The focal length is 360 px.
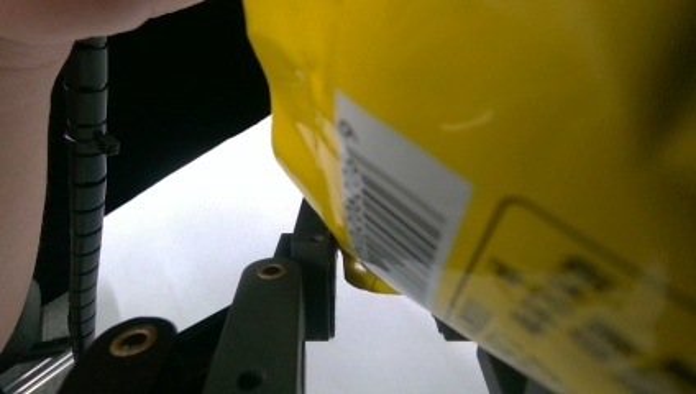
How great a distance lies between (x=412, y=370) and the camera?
0.631ft

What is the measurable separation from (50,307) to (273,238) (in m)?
1.295

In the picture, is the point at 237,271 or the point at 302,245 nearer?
the point at 302,245

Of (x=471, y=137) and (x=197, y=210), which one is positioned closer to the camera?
(x=471, y=137)

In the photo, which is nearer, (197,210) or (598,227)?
(598,227)

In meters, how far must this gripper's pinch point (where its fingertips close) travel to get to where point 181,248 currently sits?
0.247

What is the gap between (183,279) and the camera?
0.279m

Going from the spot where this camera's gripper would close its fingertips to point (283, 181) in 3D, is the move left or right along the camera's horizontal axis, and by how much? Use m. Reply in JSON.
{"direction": "left", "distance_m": 0.068}

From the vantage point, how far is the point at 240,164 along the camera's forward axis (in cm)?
36.4

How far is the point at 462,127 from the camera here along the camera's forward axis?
0.050 meters

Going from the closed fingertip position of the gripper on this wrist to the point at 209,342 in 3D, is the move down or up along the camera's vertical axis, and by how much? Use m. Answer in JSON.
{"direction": "down", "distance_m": 0.021}

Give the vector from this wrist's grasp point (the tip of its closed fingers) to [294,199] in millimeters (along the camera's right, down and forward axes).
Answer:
(-54, -4, 197)

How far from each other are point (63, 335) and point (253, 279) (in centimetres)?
141.6

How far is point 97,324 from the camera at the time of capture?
0.272m

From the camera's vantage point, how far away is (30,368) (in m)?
1.064

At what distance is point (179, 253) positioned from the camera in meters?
0.301

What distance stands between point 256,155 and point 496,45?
0.344 metres

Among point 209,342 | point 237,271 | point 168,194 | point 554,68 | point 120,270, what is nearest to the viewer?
point 554,68

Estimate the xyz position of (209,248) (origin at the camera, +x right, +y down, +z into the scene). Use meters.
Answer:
(-0.114, 0.043, 0.295)

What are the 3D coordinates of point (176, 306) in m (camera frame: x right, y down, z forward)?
(-0.127, 0.081, 0.264)

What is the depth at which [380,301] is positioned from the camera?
0.738 feet

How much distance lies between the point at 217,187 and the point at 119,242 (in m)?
0.102

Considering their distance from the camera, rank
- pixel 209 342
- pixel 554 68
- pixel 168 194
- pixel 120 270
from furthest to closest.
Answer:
pixel 168 194 > pixel 120 270 > pixel 209 342 > pixel 554 68

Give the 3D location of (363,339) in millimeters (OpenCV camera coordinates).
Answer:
(10, 84, 211)

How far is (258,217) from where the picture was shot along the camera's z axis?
12.01 inches

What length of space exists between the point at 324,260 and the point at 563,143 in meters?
0.056

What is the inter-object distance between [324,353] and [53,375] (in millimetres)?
1254
